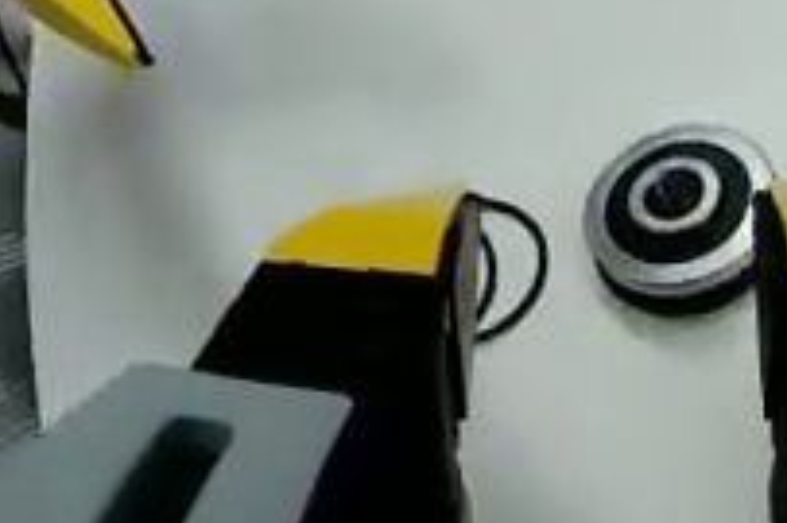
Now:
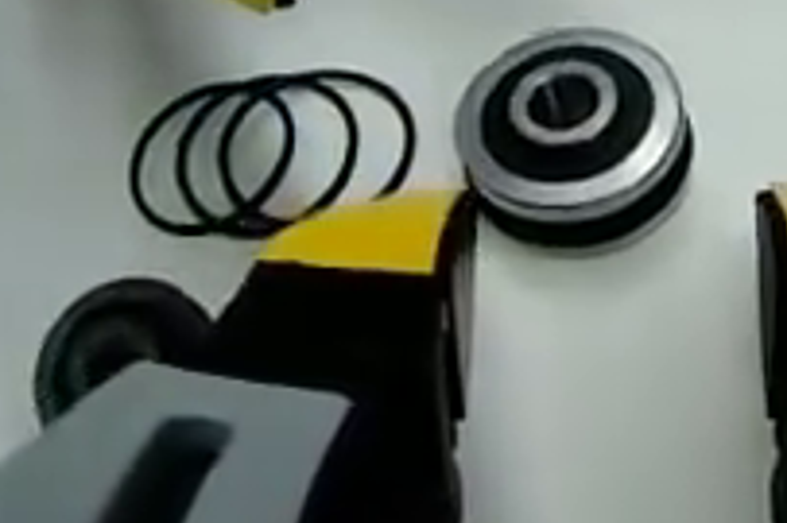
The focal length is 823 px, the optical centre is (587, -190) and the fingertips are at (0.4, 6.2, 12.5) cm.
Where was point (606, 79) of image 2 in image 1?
[708, 168]
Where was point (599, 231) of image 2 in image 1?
[709, 301]
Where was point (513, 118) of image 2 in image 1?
[632, 213]
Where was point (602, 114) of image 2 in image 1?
[708, 200]
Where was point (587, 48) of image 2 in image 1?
[687, 143]
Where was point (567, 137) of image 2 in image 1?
[681, 224]
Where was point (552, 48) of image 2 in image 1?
[658, 148]
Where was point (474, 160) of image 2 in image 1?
[602, 251]
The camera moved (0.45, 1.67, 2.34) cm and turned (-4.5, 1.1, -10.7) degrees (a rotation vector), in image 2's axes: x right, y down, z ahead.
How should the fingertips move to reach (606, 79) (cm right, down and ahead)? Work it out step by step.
In image 1: (708, 168)
Lens distortion: too large to triangulate
Depth by eye ≈ 14.3 cm
Right of the camera ≈ 0.3 cm
Down from the camera ≈ 4.9 cm
Offset = (right, down, depth) - fingertips = (0.3, 4.9, 14.3) - (0.4, 6.2, 12.5) = (-0.1, -1.3, 1.8) cm
Would the fingertips close on that exact spot? no
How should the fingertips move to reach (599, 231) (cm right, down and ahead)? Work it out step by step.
In image 1: (709, 301)
Lens distortion: too large to triangulate
Depth by eye ≈ 13.1 cm
Right of the camera ≈ 0.2 cm
Down from the camera ≈ 7.4 cm
Offset = (right, down, depth) - fingertips = (0.2, 7.4, 13.1) - (0.4, 6.2, 12.5) = (-0.2, 1.2, 0.6) cm
Would the fingertips close on that exact spot? maybe
